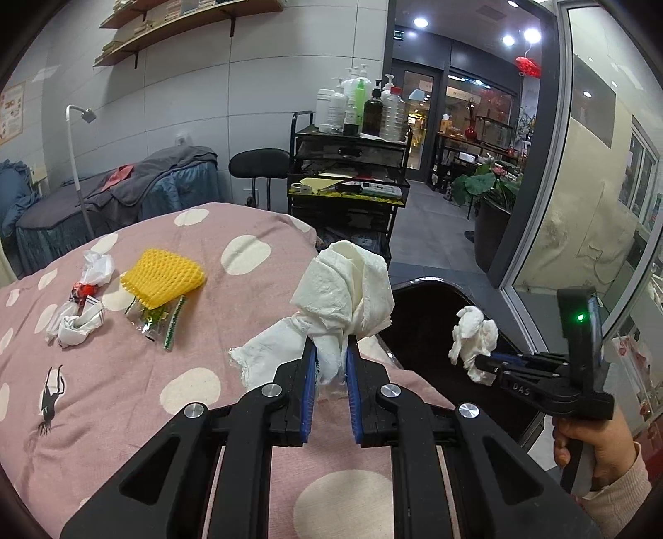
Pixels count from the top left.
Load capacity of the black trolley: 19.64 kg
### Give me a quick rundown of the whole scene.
A black two-jaw gripper is holding a crumpled white cloth or tissue over a bed-like surface with a pink spotted cover, and a second hand-held gripper on the right holds another white piece by a black bin. Other items lie on the cover, including something yellow and bumpy and some crumpled white pieces. Behind are a black trolley with bottles, a black stool, a lamp and an open doorway to another room.

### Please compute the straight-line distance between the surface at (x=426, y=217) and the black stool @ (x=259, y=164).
I'd say 227 cm.

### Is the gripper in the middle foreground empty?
No, it's holding something white.

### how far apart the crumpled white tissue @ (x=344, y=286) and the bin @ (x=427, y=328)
Best guess: 39 cm.

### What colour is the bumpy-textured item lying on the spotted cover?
It's yellow.

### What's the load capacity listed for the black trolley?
The black trolley's load capacity is listed as 19.64 kg.

